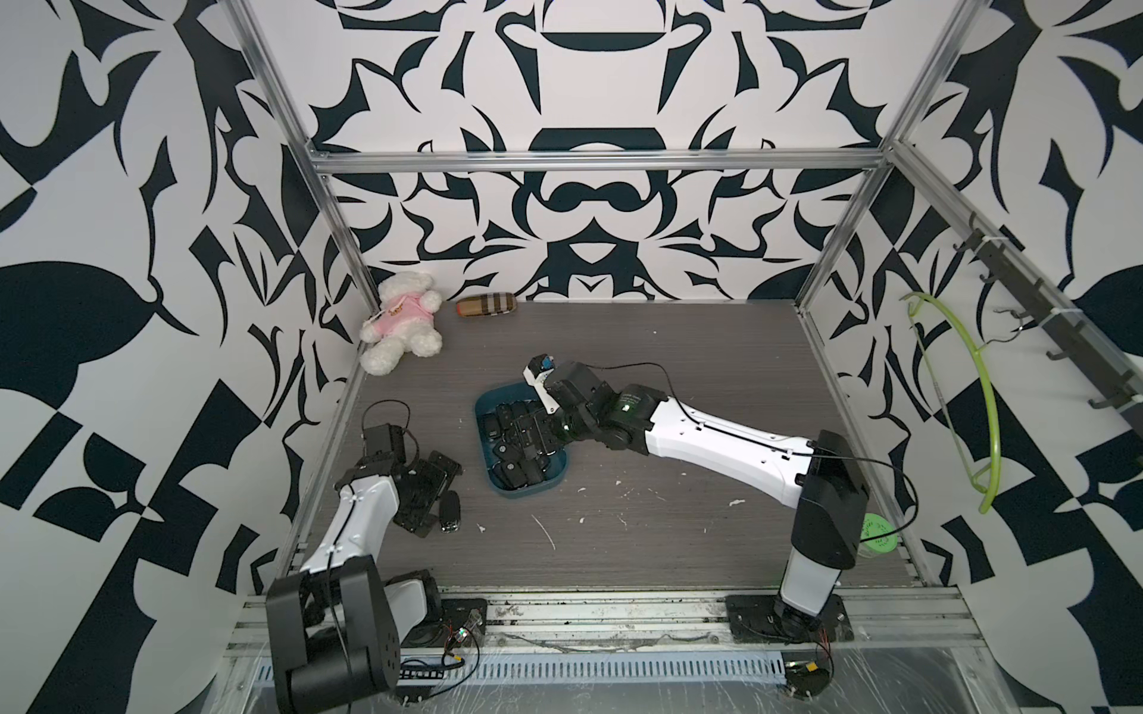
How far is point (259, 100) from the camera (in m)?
0.811
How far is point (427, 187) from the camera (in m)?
0.999
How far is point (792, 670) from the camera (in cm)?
73.0
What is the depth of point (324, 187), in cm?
97.0
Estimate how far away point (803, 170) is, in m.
0.985
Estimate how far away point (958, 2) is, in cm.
74.9
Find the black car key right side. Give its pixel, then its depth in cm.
(548, 443), 69.3 cm
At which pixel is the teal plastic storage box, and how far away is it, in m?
(490, 396), 0.967 m
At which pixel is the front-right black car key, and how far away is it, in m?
(534, 469), 0.901 m
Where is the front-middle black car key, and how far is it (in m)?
(493, 426), 0.962 m
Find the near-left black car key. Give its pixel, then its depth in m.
(449, 511), 0.864 m
